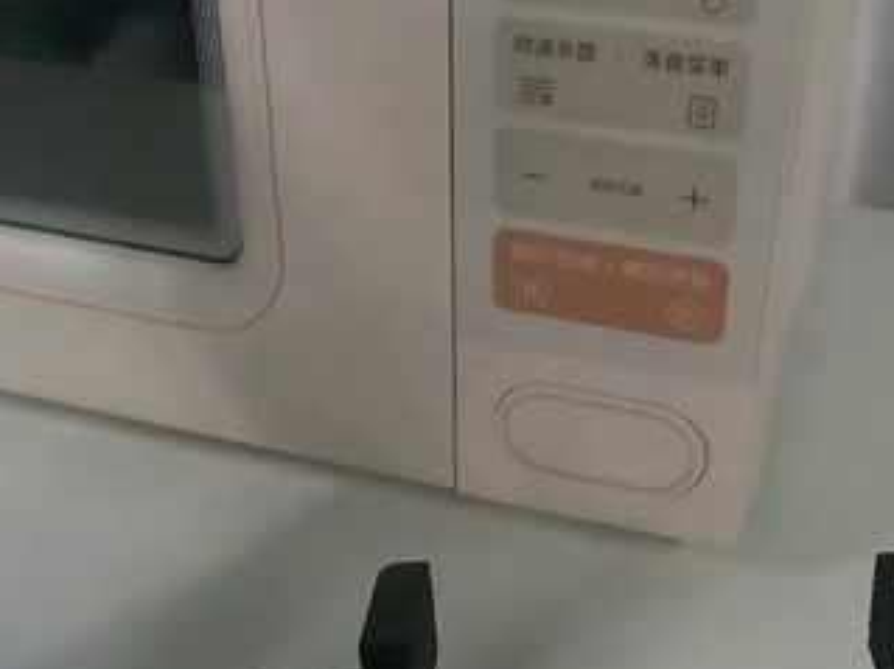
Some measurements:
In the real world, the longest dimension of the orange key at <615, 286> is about 2.3 inches.
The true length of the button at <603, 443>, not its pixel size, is 2.2 inches.
